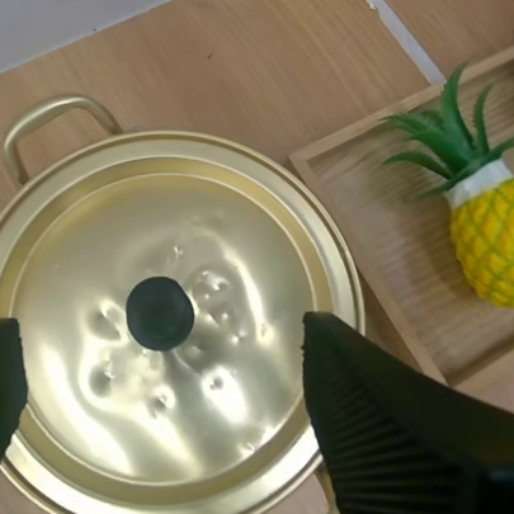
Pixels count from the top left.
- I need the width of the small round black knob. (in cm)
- 2.6 centimetres
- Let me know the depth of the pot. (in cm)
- 21.6 centimetres
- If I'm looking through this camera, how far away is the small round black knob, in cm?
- 18.5 centimetres
